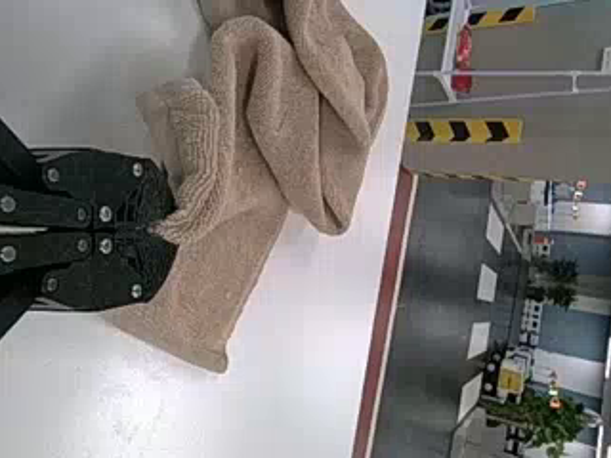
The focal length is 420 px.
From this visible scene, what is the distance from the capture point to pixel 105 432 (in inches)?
11.18

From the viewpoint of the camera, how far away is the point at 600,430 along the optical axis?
11.656m

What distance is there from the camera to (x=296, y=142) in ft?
1.088

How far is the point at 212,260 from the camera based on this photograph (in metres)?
0.341

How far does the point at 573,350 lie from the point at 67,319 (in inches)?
640.66

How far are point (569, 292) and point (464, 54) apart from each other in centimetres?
1376.5

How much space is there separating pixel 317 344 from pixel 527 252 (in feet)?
45.418

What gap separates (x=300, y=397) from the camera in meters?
0.483

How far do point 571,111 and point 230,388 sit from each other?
83.80 inches

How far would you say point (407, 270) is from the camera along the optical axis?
10.881 feet

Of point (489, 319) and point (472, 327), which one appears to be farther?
point (489, 319)

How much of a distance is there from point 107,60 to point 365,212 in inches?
15.02

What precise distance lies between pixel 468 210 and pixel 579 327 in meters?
11.340

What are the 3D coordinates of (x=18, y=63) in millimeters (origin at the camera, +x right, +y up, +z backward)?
(-162, 93, -236)

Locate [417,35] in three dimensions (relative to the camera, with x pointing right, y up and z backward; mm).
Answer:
(180, 312, -658)

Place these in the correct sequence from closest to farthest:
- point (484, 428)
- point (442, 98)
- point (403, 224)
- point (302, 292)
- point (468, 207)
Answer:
point (302, 292) → point (442, 98) → point (403, 224) → point (468, 207) → point (484, 428)

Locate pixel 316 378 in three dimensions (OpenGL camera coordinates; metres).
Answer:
(0.013, -0.184, -0.510)

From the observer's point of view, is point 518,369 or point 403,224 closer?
point 403,224

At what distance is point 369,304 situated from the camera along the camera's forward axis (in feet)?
2.026

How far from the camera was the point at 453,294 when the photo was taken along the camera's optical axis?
486.0 cm

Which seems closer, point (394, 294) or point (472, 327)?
point (394, 294)

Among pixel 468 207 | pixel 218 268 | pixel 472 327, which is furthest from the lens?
pixel 472 327

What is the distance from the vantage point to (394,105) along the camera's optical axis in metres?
0.621
